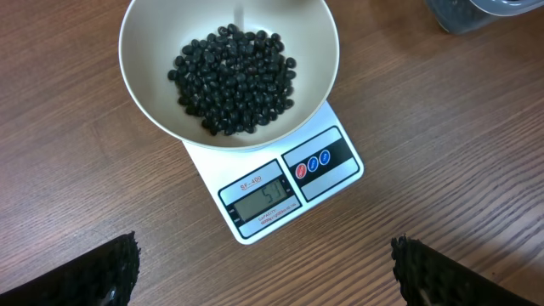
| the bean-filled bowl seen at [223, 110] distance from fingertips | 19 cm. |
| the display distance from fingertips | 18 cm. |
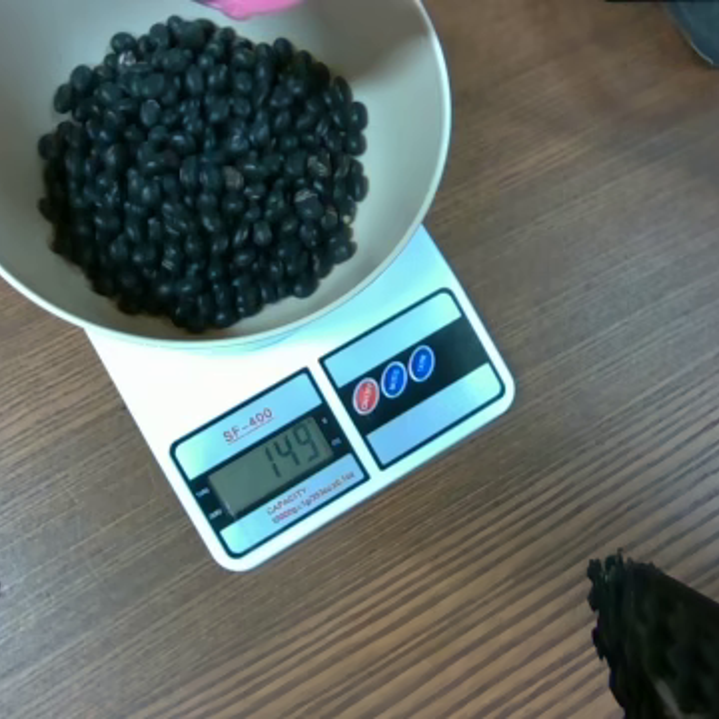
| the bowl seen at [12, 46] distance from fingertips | 23 cm. |
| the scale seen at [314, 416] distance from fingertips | 18 cm. |
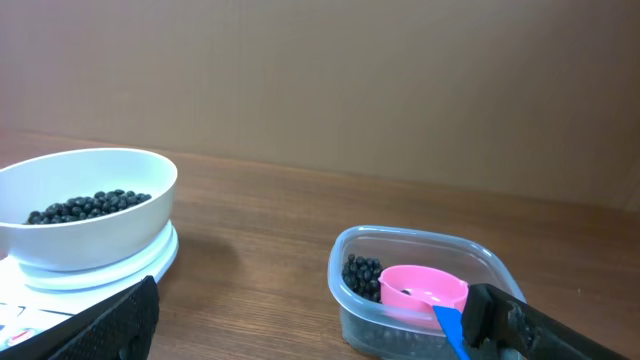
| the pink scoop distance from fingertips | 25 cm. |
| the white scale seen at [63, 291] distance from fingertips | 30 cm. |
